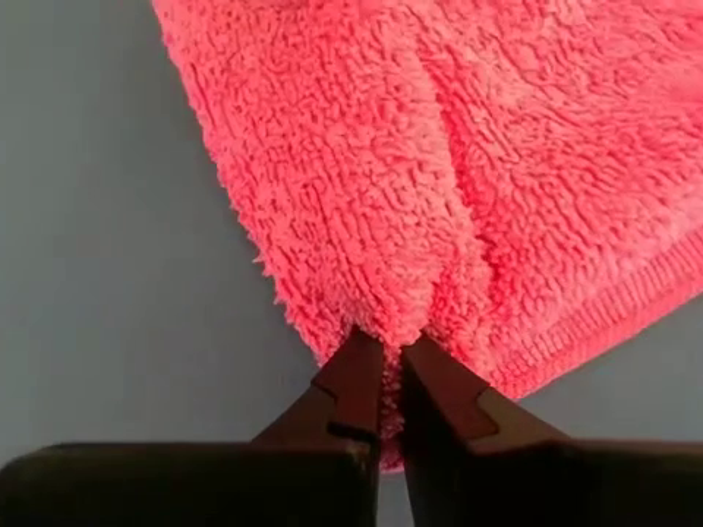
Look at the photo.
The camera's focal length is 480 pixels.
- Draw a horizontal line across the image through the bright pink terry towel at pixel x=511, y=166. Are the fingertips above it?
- No.
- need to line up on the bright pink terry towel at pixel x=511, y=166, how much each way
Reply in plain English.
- Aiming the tool tip at the bright pink terry towel without moving forward requires 32 mm to the right and 38 mm up.
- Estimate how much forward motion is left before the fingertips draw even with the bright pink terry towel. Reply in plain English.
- The approach depth from the fingertips to the bright pink terry towel is about 20 mm.
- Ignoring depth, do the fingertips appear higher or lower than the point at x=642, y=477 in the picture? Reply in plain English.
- In the picture, the fingertips appear higher than the point at x=642, y=477.
